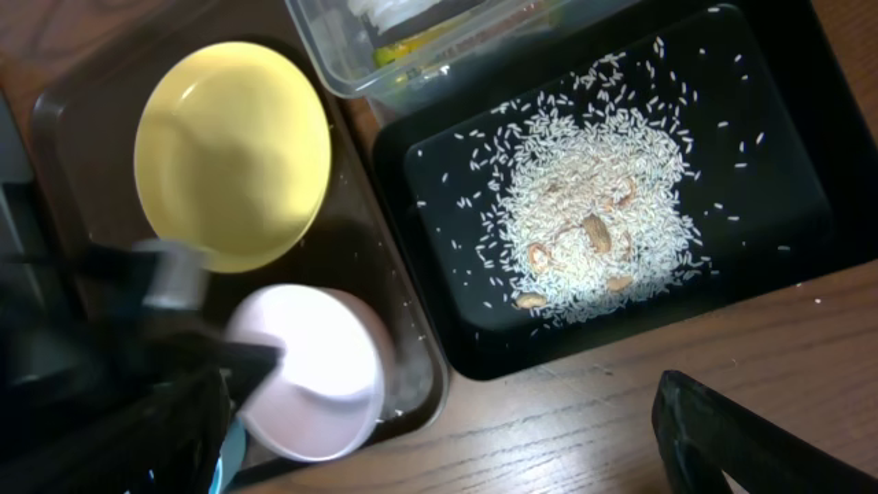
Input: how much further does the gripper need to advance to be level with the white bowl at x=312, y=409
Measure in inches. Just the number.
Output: 7.1
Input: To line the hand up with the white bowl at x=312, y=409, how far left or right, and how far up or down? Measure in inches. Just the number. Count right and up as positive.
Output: -3.7, -7.1
